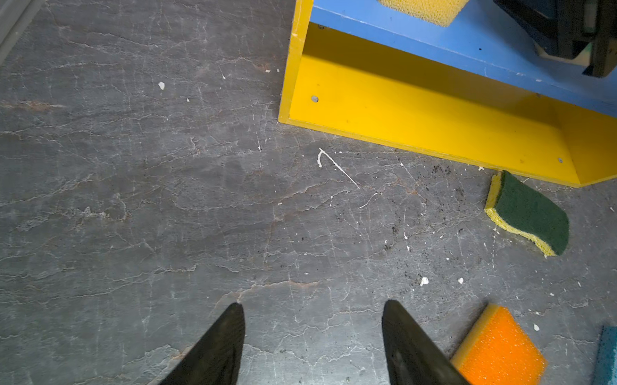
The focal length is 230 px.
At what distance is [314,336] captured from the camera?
0.234 m

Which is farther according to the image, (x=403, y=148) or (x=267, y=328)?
(x=403, y=148)

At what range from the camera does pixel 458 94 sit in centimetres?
37.0

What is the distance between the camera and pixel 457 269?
29.0 cm

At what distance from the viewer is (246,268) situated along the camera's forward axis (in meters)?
0.240

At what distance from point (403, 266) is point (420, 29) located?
0.227m

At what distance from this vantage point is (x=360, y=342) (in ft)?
0.792

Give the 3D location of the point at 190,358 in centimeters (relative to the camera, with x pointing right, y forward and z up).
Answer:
(-3.3, 6.8, -4.4)

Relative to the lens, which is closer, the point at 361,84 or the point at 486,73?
the point at 486,73

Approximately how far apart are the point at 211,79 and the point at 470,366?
16.52 inches

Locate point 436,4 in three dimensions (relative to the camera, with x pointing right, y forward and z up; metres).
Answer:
(0.102, 0.177, 0.139)

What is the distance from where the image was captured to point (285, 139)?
29.2 centimetres

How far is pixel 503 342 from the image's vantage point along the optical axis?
0.251m

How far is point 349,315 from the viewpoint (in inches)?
9.72

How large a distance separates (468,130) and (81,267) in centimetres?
49.3

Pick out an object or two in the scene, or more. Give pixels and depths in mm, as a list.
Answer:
- orange sponge (501,351): 249 mm

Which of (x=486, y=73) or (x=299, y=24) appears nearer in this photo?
(x=299, y=24)

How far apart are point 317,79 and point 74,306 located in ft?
1.096
